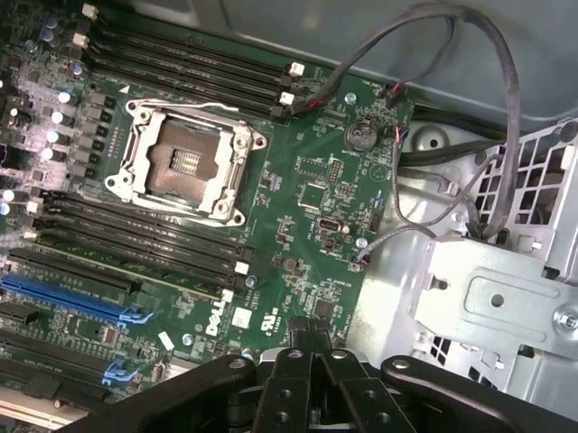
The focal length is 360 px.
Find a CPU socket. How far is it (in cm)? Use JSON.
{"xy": [183, 164], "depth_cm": 24.9}
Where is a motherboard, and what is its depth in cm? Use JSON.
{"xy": [181, 216], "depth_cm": 24.9}
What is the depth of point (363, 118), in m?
0.241
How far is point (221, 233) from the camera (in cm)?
25.0
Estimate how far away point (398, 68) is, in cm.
22.6
